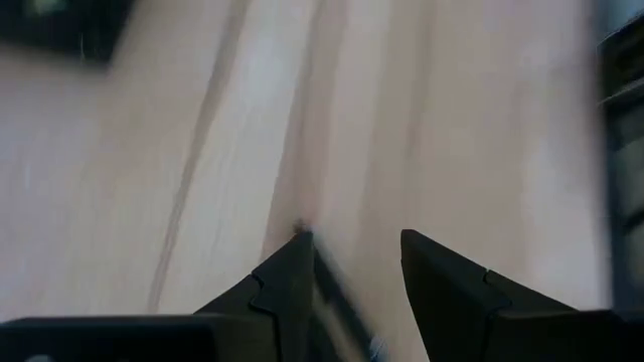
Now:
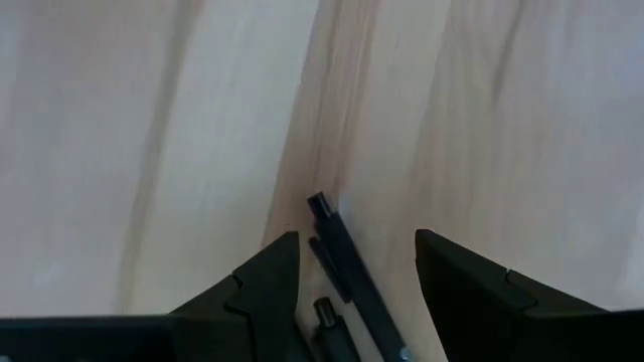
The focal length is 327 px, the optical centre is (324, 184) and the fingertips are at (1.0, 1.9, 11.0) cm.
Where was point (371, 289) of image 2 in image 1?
[342, 290]
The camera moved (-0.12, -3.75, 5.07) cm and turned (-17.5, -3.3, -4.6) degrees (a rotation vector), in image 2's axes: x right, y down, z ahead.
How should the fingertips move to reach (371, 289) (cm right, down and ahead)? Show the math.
Match in image 1: (342, 290)
Lens distortion: small
With the camera's turn undone = (342, 290) rotated by (17.5, 3.3, 4.6) degrees = (355, 189)
Shift in y = 189 − 289 = -100 px
Pixels from centre = 189 − 184 = 5 px
Depth = (focal length × move down − pixels from centre × move ahead) ÷ shift = (327 × (-3.75) − 5 × 5.07) ÷ (-100) = (-1226.25 − 25.35) ÷ (-100) = -1251.6 ÷ (-100) = 12.5 cm
Right of the camera = (x − centre x) × depth ÷ focal length = (371 − 324) × 12.5 ÷ 327 = 1.8 cm
Down from the camera = (y − centre y) × depth ÷ focal length = (289 − 184) × 12.5 ÷ 327 = 4.0 cm
From the fingertips = (right, down, depth) − fingertips = (1.8, 4.0, 12.5) − (1.0, 1.9, 11.0) = (0.8, 2.1, 1.5) cm
Would closing now pinch that exact spot? no
